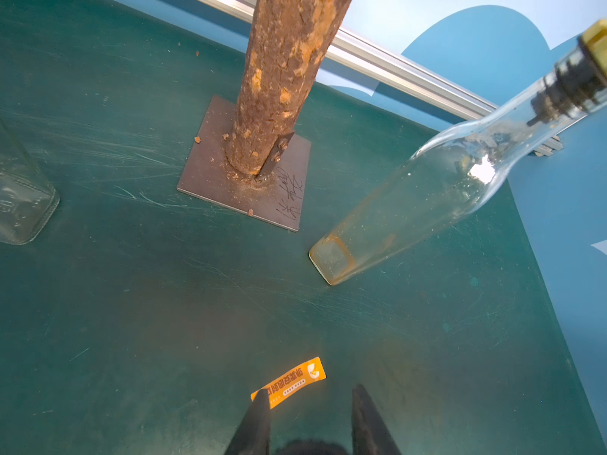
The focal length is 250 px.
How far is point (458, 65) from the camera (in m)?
0.444
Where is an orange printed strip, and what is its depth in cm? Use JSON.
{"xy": [305, 373], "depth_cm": 26.8}
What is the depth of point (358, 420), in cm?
7.8
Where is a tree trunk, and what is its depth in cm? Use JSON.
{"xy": [295, 27], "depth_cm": 16.2}
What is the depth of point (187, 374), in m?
0.226
